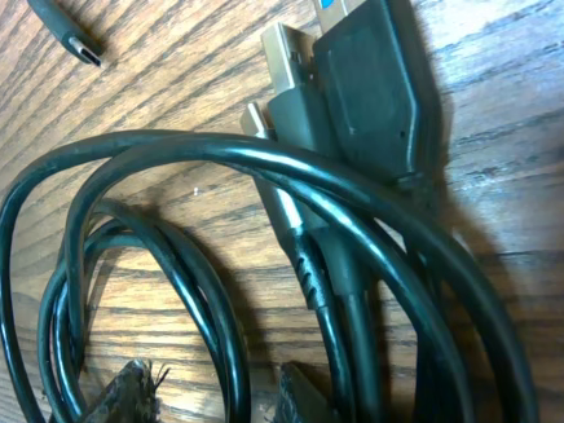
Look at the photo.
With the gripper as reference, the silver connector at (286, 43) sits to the right.
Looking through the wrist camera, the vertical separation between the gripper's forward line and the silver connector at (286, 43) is 7.0 cm up.
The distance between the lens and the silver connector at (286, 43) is 7.9 cm.
